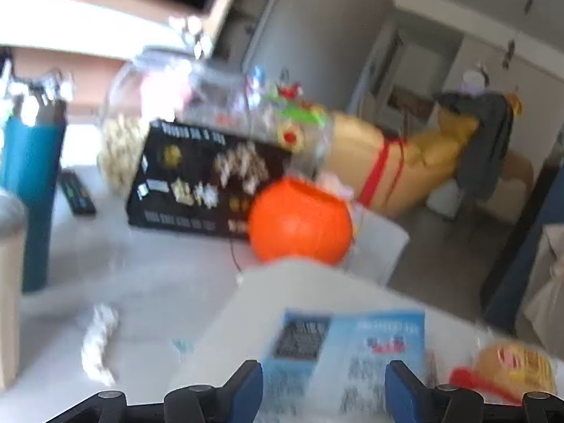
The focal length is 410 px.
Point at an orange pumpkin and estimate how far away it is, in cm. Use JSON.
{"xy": [294, 218], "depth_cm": 55.4}
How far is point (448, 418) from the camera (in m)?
0.086
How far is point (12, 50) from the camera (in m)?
1.171
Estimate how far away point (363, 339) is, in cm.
21.9
